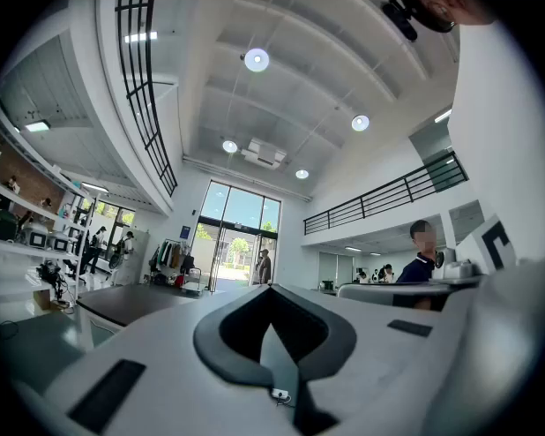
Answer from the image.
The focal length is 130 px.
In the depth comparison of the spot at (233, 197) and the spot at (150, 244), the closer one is the spot at (150, 244).
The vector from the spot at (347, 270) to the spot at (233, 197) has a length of 7.12 m.
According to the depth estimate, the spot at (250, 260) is 5.00 m from the camera.
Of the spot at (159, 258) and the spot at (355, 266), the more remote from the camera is the spot at (355, 266).
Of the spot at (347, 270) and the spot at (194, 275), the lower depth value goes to the spot at (194, 275).
